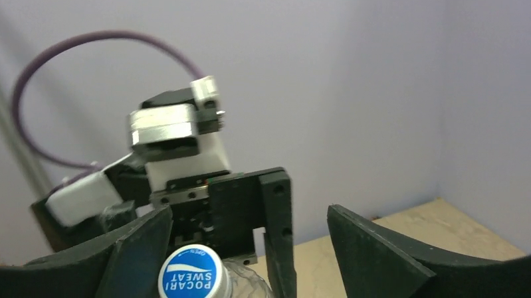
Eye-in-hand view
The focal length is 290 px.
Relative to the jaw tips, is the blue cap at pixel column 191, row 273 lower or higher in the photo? In the photo, the blue cap at pixel column 191, row 273 appears lower than the jaw tips.
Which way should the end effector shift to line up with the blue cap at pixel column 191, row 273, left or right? Left, I think.
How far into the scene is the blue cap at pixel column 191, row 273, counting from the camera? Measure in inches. It's roughly 4.9 inches from the lens.
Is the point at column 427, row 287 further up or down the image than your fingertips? The point at column 427, row 287 is further down in the image.
